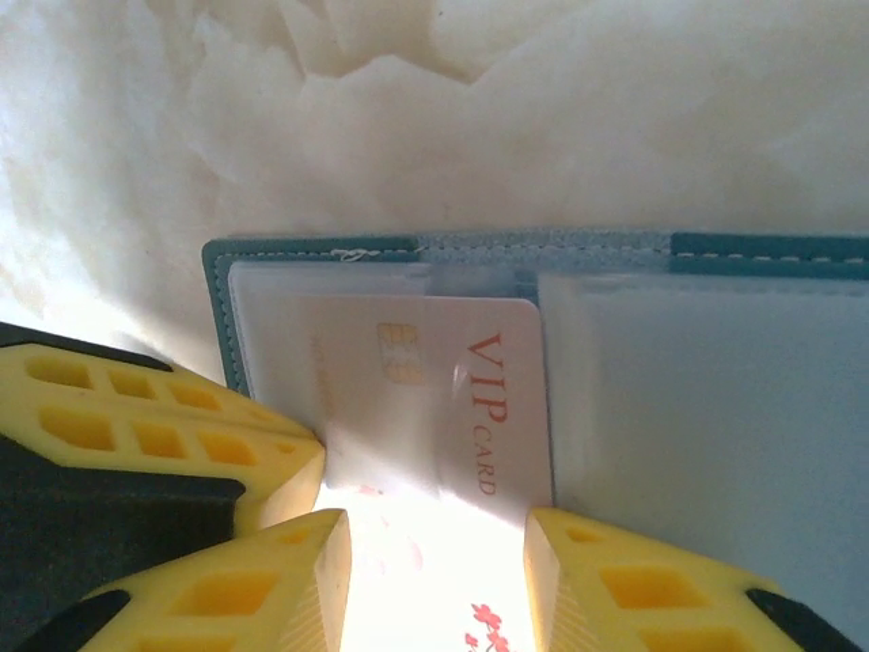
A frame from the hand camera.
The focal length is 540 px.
Horizontally, the card holder at (708, 353) is offset from the gripper to the right.
The TCP must translate sideways to align with the pale VIP card at (432, 381), by 0.001 m to the left.
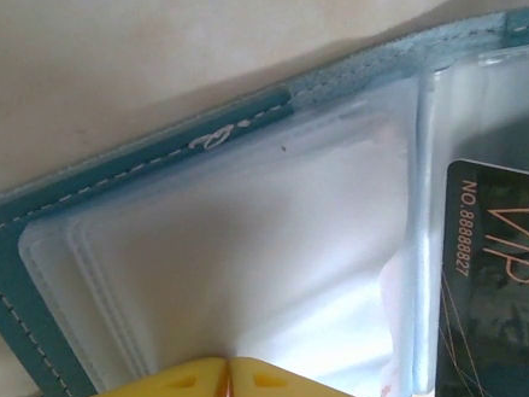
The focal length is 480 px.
Horizontally, the dark credit card at (507, 226) is offset from the gripper to the right.
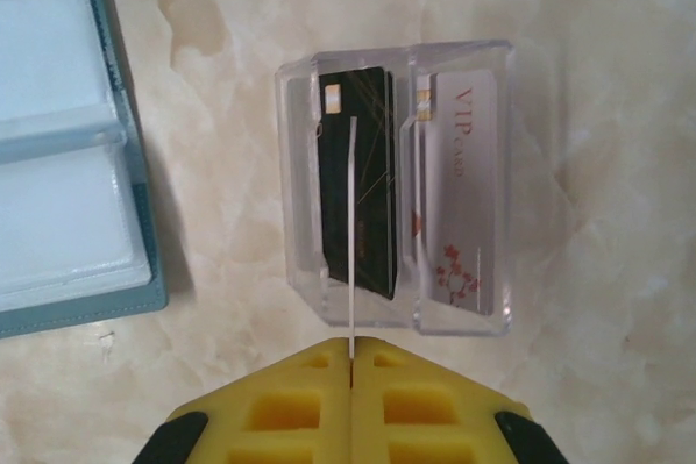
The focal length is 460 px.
Horizontally, the teal card holder at (85, 265) is offset from the gripper to the left.
